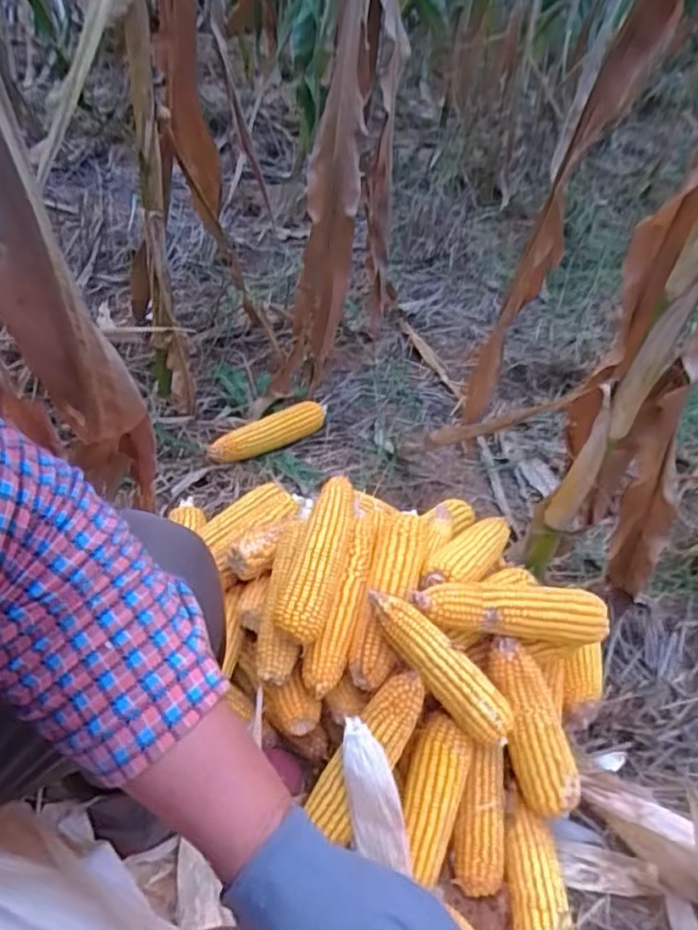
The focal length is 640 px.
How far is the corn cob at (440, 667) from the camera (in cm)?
68.0
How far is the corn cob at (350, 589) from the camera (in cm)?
75.2
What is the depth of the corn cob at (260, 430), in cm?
110.4
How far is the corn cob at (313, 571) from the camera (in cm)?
72.9
